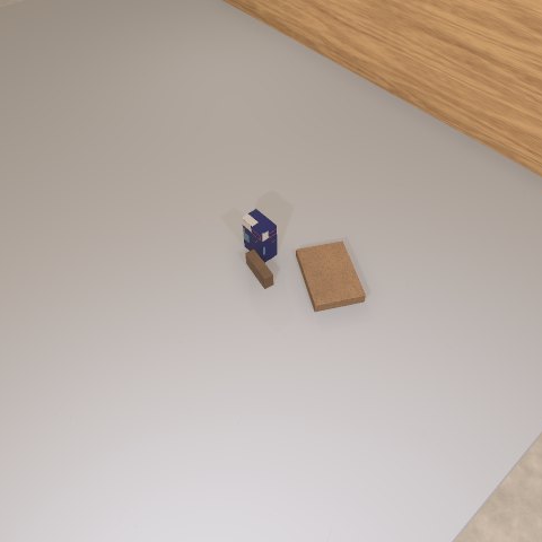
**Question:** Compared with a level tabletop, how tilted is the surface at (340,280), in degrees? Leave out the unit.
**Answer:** 0

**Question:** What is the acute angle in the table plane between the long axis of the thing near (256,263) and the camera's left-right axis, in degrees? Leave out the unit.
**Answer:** 60

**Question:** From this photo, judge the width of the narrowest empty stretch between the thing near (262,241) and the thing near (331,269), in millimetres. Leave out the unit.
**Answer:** 31

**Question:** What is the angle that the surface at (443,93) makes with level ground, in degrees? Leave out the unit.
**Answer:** 90

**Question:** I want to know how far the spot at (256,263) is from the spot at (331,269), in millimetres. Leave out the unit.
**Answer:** 116

